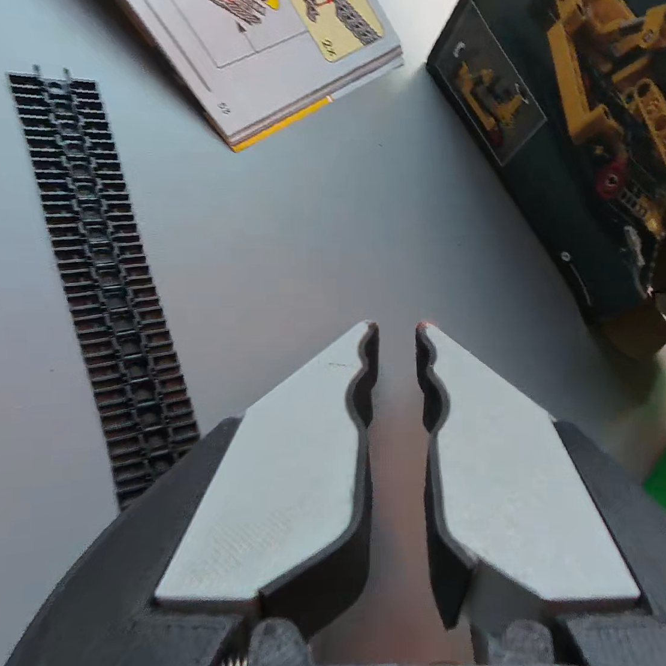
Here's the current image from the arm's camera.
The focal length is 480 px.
1. How far off is the track strip near x=98, y=271 from whoever took this picture?
1) 14.0 centimetres
2) 60.8 centimetres
3) 22.9 centimetres
4) 37.3 centimetres
1) 14.0 centimetres
2. How far does point x=648, y=308 lie from the point of view of this shot?
1) 103.9 centimetres
2) 47.7 centimetres
3) 10.1 centimetres
4) 21.9 centimetres
4) 21.9 centimetres
3. depth from camera for point x=657, y=362
1) 34.4 centimetres
2) 8.9 centimetres
3) 14.0 centimetres
4) 21.9 centimetres
4) 21.9 centimetres
4. Quick sanity check: point x=225, y=502 more than 16 centimetres out from the camera?
1) Yes
2) No
2) No
5. Depth reading at point x=202, y=430?
1) 38.2 centimetres
2) 22.7 centimetres
3) 13.5 centimetres
4) 64.3 centimetres
3) 13.5 centimetres
6. Need to know if point x=539, y=442 is further from the camera than point x=183, y=433.
1) Yes
2) No
2) No
7. How far into the scene is point x=481, y=102, counting from the camera?
1) 5.5 centimetres
2) 10.6 centimetres
3) 20.6 centimetres
3) 20.6 centimetres
